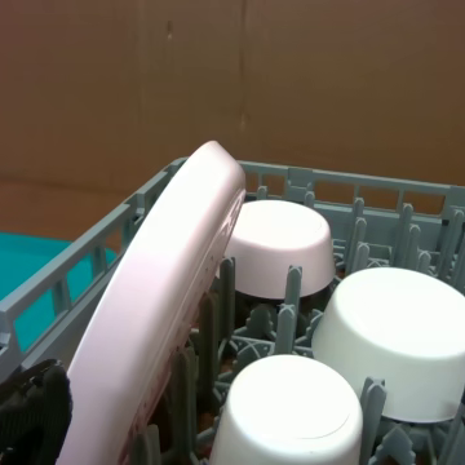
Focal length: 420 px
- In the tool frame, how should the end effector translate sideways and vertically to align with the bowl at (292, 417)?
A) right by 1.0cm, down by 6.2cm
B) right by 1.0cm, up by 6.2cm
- A)
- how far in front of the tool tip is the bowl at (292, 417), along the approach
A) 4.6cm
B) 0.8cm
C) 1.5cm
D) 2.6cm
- A)
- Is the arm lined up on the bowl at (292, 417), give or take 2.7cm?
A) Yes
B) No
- B)
